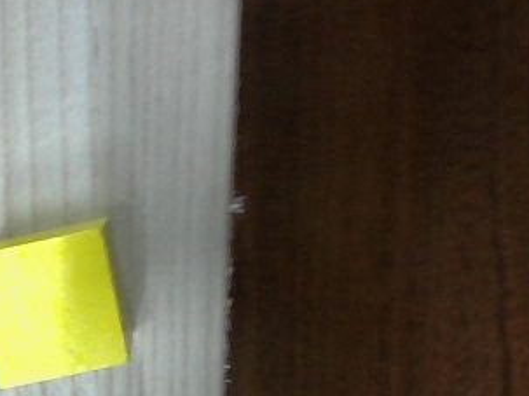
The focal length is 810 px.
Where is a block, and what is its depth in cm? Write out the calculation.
Location: (46, 297)
Opposite edges: (34, 235), (65, 375)
Apparent size = √((65 - 34)² + (375 - 235)²) = 143 px
True size ≈ 5.2 cm
Depth = focal length × true size / apparent size = 810 × 5.2 / 143 = 29.5 cm
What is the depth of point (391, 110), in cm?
24.4
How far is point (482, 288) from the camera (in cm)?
25.6
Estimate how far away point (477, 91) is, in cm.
24.4
